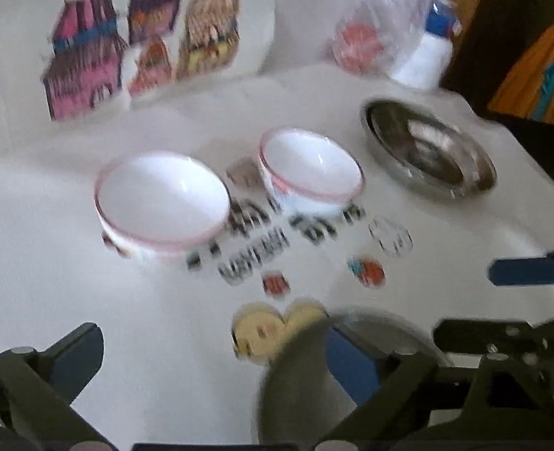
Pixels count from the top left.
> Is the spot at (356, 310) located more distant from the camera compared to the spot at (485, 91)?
No.
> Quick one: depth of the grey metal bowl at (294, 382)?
18.6 centimeters.
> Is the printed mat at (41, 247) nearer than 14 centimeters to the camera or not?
No.
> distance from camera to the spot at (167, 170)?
29.2 centimeters.
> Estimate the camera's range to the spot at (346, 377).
12.1 centimeters.
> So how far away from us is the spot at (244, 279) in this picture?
28.2 centimeters.
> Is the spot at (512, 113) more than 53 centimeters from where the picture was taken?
Yes.
